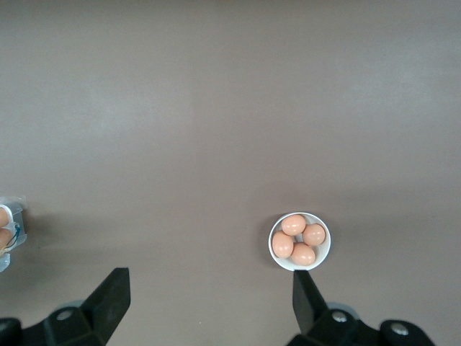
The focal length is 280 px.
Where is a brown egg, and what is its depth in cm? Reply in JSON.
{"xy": [314, 234], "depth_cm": 53.3}
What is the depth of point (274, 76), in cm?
53.8
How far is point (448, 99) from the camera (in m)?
0.533
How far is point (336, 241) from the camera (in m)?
0.574
